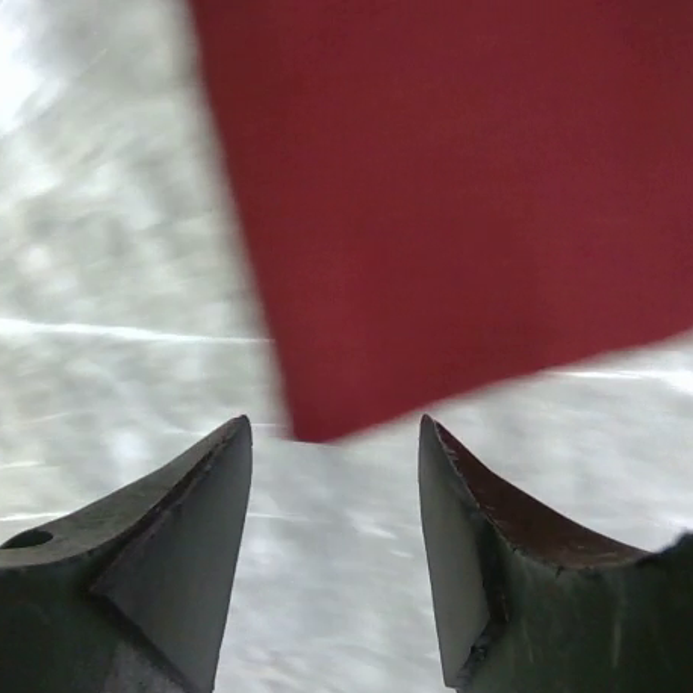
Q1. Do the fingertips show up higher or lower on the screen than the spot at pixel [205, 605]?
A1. higher

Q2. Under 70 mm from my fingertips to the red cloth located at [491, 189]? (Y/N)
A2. N

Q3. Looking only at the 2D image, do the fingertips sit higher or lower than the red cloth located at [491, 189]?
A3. lower

